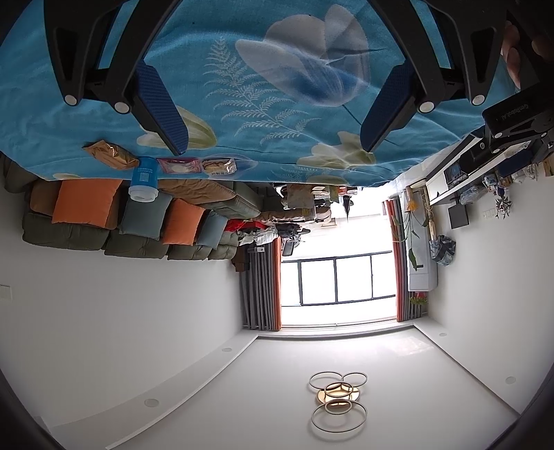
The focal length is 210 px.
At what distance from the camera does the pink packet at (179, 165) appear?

Approximately 1.2 feet.

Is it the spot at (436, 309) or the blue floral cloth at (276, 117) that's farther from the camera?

The spot at (436, 309).

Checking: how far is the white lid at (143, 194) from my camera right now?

Approximately 1.1 feet.

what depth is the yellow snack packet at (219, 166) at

Approximately 1.2 feet.

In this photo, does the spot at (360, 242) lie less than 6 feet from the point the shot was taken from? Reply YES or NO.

NO.

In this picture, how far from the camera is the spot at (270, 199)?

Approximately 8.3 feet.

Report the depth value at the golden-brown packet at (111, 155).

Approximately 0.9 feet.

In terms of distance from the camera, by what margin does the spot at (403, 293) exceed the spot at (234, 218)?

Approximately 2.0 feet.

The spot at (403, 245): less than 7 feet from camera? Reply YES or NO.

NO.

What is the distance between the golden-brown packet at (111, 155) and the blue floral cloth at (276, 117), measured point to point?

Approximately 0.9 feet.

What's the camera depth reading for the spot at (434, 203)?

Approximately 7.4 feet.

